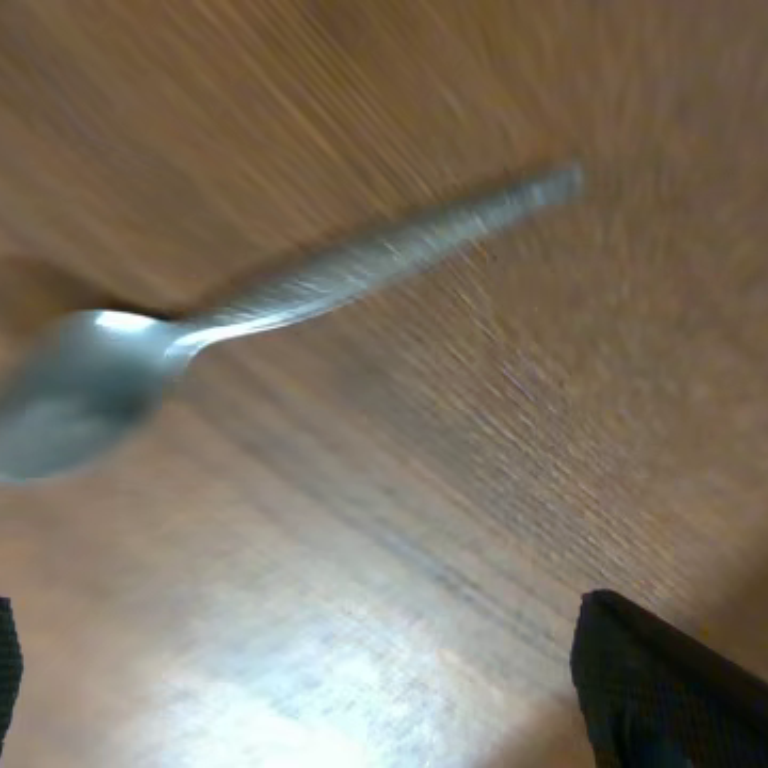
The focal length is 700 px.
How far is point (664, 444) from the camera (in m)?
0.177
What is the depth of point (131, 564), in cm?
16.7
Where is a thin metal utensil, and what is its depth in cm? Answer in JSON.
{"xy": [82, 391], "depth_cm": 14.9}
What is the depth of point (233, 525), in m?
0.167
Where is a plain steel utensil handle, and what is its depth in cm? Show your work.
Pixel: (395, 252)
Opposite edges: (198, 337), (579, 169)
Size in the image = sqrt((579 - 198)**2 + (337 - 169)**2) = 416 px
True size ~ 8.9 cm
Depth = focal length * true size / size in the image = 700 * 8.9 / 416 = 15.0 cm
